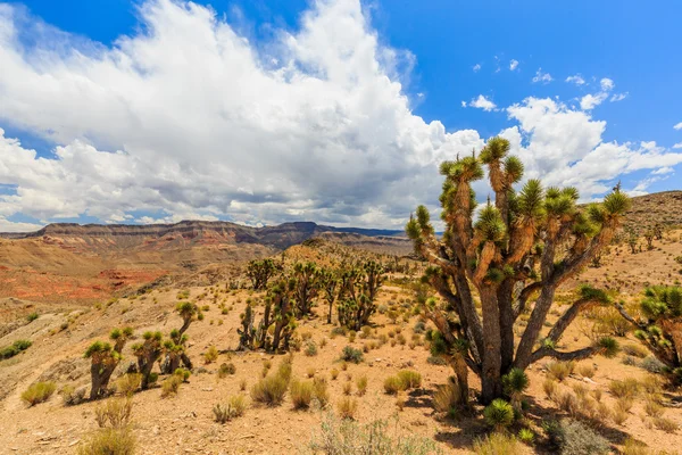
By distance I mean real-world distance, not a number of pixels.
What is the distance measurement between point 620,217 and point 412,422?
7403mm

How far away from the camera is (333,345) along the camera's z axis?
16.0 m

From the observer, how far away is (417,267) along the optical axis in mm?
71375

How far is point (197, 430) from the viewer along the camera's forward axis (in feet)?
21.4

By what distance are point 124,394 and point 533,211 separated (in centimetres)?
1343

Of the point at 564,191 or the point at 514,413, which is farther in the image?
the point at 564,191

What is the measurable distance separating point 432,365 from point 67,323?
98.8 feet

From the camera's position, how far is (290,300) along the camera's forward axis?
15.8 meters

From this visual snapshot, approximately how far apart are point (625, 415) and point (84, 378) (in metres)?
19.7

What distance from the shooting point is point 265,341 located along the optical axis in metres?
15.5

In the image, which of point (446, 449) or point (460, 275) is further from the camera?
point (460, 275)

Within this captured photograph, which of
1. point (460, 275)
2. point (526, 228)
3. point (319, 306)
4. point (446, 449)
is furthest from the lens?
point (319, 306)

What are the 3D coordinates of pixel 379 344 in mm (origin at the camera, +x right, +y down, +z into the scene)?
(2040, 6242, 15461)

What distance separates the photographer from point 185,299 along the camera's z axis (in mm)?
27953

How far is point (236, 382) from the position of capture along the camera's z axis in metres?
10.3

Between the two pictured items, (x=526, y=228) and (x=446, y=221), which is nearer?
(x=526, y=228)

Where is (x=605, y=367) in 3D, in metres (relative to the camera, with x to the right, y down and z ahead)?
(10.68, 5.67, 11.66)

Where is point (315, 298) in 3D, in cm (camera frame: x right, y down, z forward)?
(-291, 809, 3288)

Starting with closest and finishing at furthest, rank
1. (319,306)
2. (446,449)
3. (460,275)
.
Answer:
(446,449) → (460,275) → (319,306)

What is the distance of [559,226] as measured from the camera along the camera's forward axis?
801 cm

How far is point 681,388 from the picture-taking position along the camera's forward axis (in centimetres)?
923

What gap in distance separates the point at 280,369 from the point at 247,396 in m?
1.75

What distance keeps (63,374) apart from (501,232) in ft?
65.6
